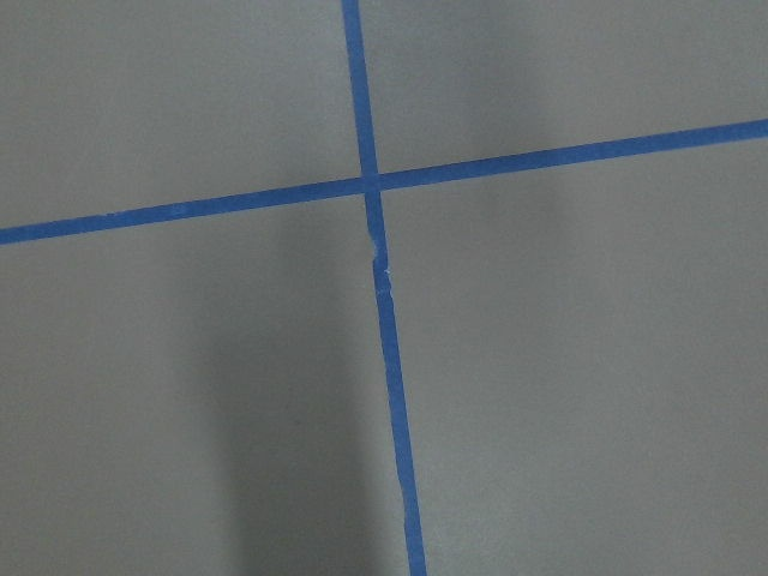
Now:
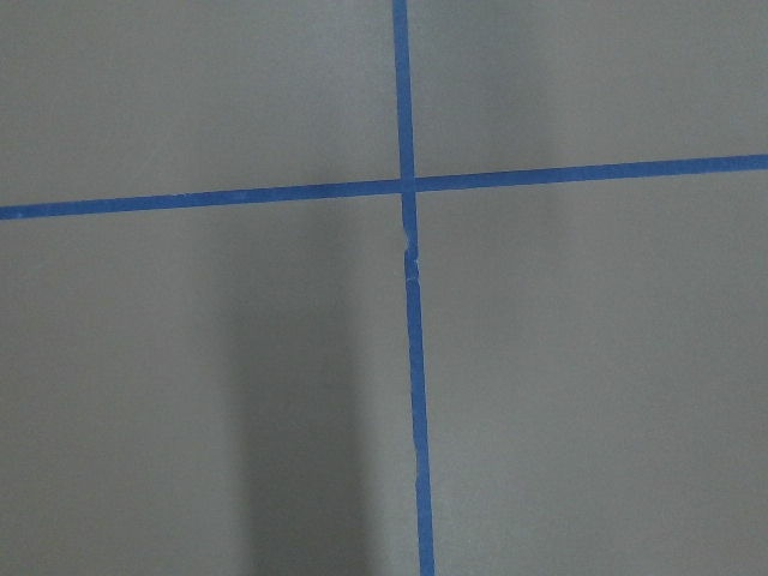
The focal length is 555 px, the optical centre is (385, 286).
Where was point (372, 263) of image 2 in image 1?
[336, 277]
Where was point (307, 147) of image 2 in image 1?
[252, 147]
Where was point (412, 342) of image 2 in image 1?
[388, 365]
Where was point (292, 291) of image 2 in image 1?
[247, 315]
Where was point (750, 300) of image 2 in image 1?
out of view
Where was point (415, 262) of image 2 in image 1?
[386, 271]
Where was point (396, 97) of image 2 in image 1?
[350, 82]
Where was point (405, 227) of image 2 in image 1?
[371, 232]
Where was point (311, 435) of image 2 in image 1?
[281, 478]
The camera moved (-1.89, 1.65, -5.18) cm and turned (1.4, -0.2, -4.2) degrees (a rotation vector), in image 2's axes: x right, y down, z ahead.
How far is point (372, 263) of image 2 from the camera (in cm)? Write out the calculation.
Same point in image 1: (336, 277)
Lens distortion: small
Without the rotation = (336, 277) rotated by (-1.4, 0.2, 4.2) degrees = (338, 287)
Parallax in x = 338 - 372 = -34 px
Pixels from centre = 338 - 385 = -47 px
Depth = (focal length * move right - pixels from centre * move ahead) / parallax = (555 * (-1.89) - (-47) * (-5.18)) / (-34) = (-1048.95 - 243.46) / (-34) = -1292.41 / (-34) = 38.0 cm
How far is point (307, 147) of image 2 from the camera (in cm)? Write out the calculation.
Same point in image 1: (252, 147)
Lens distortion: small
Without the rotation = (252, 147) rotated by (-1.4, 0.2, 4.2) degrees = (265, 152)
Parallax in x = 265 - 307 = -42 px
Pixels from centre = 265 - 385 = -120 px
Depth = (focal length * move right - pixels from centre * move ahead) / parallax = (555 * (-1.89) - (-120) * (-5.18)) / (-42) = (-1048.95 - 621.6) / (-42) = -1670.55 / (-42) = 39.8 cm
